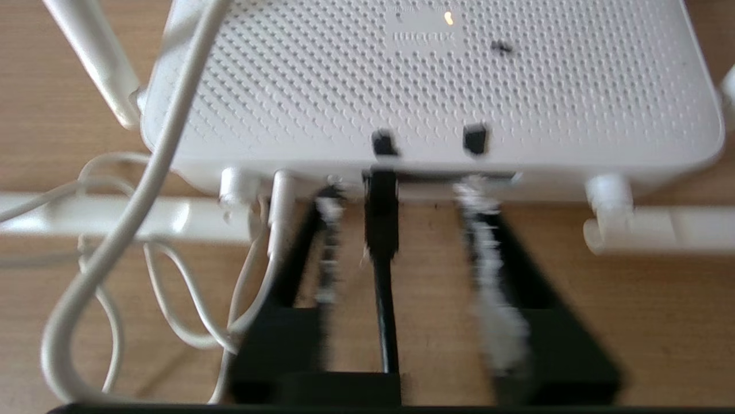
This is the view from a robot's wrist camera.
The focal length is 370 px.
Operator: the surface at (527, 51) vs the surface at (54, 249), which is further away
Robot: the surface at (54, 249)
Operator: Could you work out the distance between the surface at (627, 54) and the surface at (579, 162)?
Robot: 4.8 centimeters
Operator: Looking at this photo, what's the depth of the surface at (212, 178)?
Robot: 14.6 centimeters
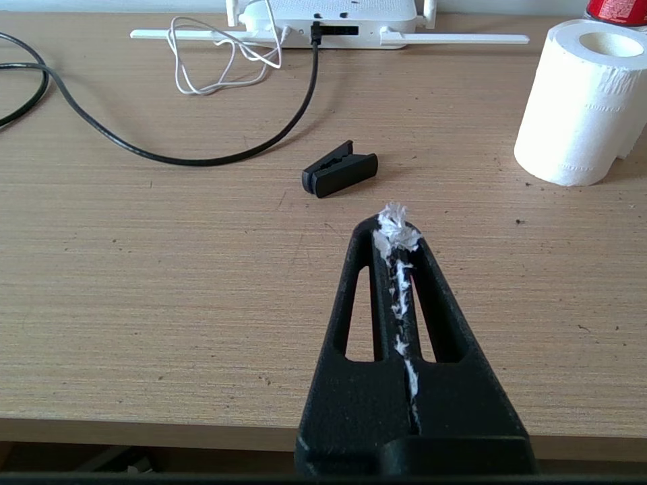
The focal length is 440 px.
Operator: the surface at (193, 326) vs the black clip near (338, 168), which is further away
Robot: the black clip near (338, 168)
Operator: Could you work out the distance between the surface at (564, 431) and the surface at (559, 341)?
Robot: 5.7 centimeters
Operator: Looking at this photo, what's the depth of the surface at (578, 241)?
Robot: 31.8 centimeters
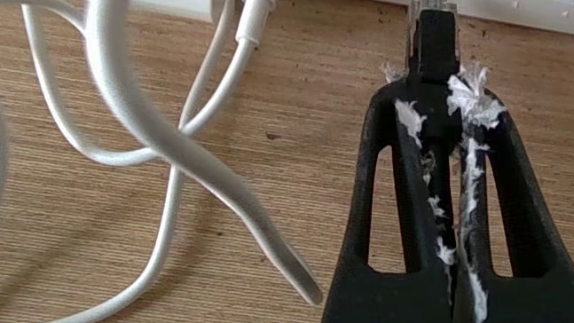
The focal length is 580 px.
Operator: Could you work out the distance between the surface at (32, 279) and the surface at (304, 118)?
Robot: 7.3 centimeters
Operator: Looking at this photo, what's the depth of the surface at (304, 118)?
Robot: 15.3 centimeters
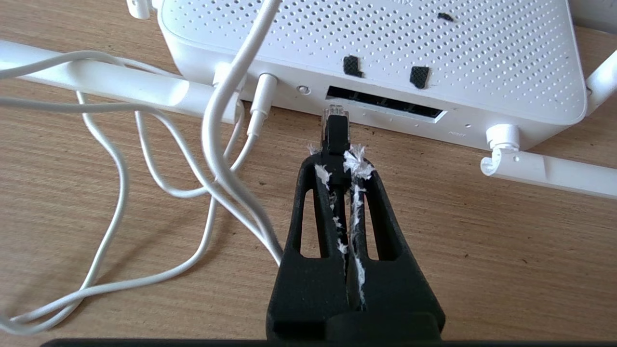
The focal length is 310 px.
Operator: Could you work out the distance between the surface at (505, 252) and the router near (482, 62)?
Robot: 9.5 centimeters
Operator: Looking at this photo, what's the depth of the router near (482, 62)?
Robot: 14.7 centimeters
